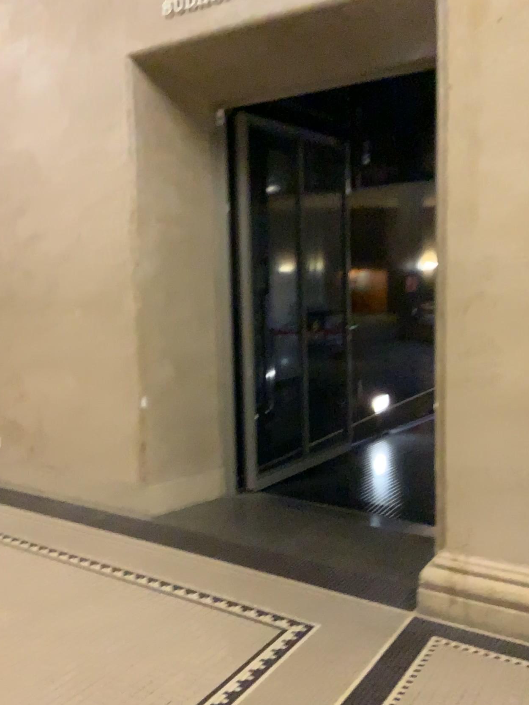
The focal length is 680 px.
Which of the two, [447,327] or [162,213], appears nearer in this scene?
[447,327]

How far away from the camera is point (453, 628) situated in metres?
2.80

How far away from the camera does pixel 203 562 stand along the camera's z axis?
11.3 ft

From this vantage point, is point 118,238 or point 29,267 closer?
point 118,238

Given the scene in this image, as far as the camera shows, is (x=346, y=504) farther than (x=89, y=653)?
Yes

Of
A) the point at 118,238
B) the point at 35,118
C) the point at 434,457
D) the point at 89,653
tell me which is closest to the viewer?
the point at 89,653

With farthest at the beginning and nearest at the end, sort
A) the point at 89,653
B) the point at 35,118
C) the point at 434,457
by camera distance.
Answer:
the point at 35,118 > the point at 434,457 > the point at 89,653

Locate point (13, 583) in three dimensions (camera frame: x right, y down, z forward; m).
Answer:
(-1.20, 1.11, 3.25)

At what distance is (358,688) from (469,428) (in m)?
1.10

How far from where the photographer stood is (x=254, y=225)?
452cm

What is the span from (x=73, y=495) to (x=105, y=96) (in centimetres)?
256

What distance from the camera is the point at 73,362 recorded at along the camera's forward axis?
440 cm

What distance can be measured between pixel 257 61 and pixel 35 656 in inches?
122

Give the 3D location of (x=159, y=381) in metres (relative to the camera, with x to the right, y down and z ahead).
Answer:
(-0.65, 0.18, 4.18)

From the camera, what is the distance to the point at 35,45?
4264mm

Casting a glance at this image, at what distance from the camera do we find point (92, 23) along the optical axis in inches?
157

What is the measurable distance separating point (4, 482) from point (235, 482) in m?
1.70

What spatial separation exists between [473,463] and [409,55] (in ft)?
6.83

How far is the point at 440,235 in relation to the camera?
9.26 ft

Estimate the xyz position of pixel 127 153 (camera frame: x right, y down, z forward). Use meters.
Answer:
(-0.81, -1.17, 3.94)

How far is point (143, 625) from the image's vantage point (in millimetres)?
2857

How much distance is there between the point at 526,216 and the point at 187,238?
7.24 ft

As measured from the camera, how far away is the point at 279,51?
3591 mm
